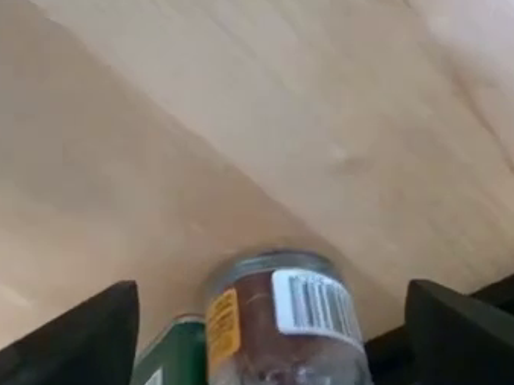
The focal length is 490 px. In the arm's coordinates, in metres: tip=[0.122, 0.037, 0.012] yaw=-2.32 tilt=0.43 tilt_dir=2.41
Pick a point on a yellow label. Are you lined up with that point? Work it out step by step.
Yellow label: pixel (224, 309)
Spot straight below the gripper: (271, 221)
Gap right in the picture ~ -0.012 m
Gap up in the picture ~ -0.017 m
Picture right, in the arm's axes = (cos(yaw), sin(yaw)) = (cos(-2.32), sin(-2.32)) = (-0.681, -0.732)
Picture up, in the arm's axes = (-sin(yaw), cos(yaw)) = (0.732, -0.681)
Move = gap right * picture right + gap up * picture up = -0.012 * (-0.681, -0.732) + (-0.017) * (0.732, -0.681) = (-0.004, 0.020) m
Goal = tip + move = (0.122, 0.037) + (-0.004, 0.020) = (0.118, 0.057) m
Length of the move = sqrt((-0.004)**2 + 0.020**2) = 0.02040 m
Lined up (within 0.02 m)? 0.02040 >= 0.02, so no
